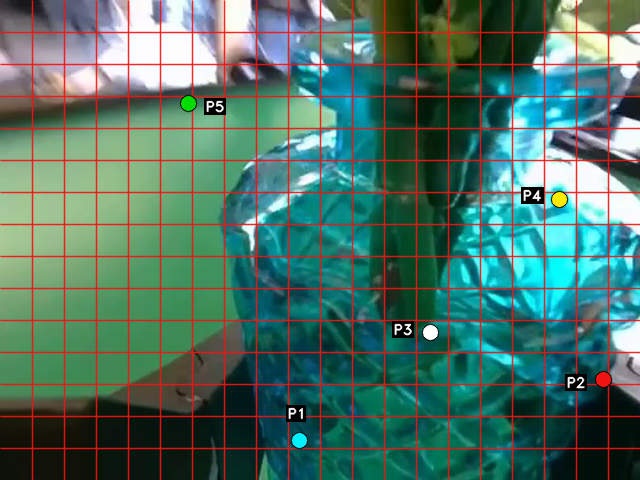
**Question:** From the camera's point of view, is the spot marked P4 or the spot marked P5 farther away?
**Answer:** The spot marked P5.

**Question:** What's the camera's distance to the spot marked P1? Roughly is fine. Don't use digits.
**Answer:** Three inches.

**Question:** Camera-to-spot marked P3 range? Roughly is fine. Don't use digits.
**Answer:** Two inches.

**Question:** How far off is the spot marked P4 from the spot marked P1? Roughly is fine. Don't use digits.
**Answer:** Two inches.

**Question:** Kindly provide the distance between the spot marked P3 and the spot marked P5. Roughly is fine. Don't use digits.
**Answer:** Twenty-one inches.

